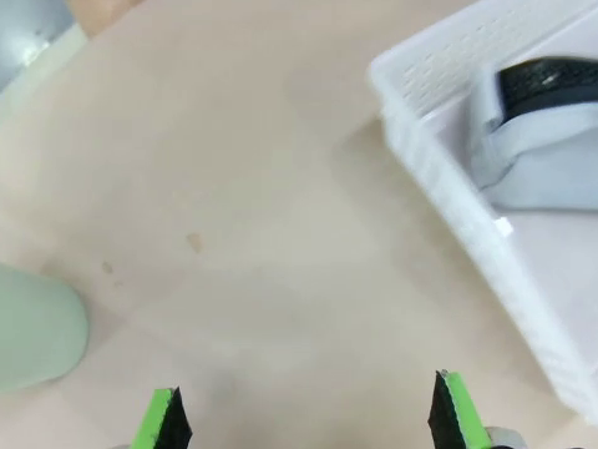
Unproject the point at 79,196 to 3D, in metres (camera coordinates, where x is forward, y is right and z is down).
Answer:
(0.283, -0.149, -0.021)

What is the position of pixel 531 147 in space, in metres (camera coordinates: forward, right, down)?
(0.213, 0.121, -0.041)

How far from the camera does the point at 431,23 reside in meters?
0.284

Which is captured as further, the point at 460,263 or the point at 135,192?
the point at 135,192

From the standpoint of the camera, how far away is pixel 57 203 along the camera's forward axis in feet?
0.931

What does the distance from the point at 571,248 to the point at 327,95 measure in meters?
0.179

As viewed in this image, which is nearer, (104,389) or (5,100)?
(104,389)

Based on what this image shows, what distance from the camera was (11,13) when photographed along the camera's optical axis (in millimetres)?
1179

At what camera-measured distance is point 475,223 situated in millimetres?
194

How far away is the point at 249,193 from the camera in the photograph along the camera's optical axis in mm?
270

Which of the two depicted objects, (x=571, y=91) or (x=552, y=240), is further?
(x=552, y=240)

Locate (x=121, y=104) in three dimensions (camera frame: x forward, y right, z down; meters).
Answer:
(0.295, -0.124, -0.087)

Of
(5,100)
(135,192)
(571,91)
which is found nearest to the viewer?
(571,91)

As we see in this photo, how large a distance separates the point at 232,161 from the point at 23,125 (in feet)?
0.595

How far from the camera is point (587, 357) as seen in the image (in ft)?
0.741

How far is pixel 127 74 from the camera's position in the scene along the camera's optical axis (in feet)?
0.985

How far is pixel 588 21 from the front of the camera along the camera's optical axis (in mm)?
270

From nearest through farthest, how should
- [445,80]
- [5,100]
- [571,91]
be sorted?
1. [571,91]
2. [445,80]
3. [5,100]

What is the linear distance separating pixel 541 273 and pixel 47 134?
349 mm

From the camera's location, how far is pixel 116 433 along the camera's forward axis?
24.5 centimetres

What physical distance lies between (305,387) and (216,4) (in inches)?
10.65

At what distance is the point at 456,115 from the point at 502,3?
80 millimetres

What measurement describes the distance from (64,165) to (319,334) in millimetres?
211
